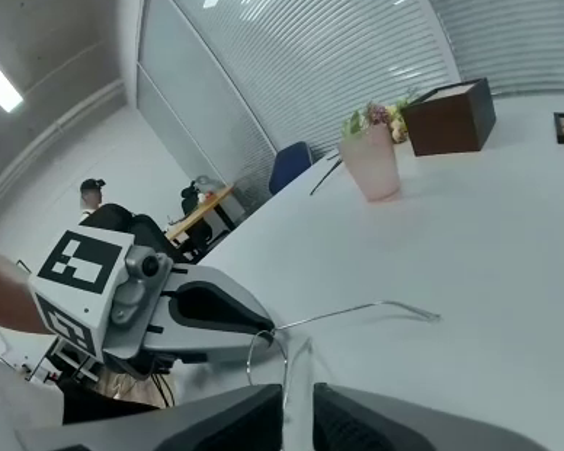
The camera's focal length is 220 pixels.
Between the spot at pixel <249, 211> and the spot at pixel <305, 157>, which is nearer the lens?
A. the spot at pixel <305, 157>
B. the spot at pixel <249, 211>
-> A
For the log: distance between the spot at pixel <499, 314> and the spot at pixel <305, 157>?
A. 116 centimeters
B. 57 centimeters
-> A
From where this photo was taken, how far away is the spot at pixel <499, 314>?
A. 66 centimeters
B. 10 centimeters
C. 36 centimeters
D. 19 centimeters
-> B
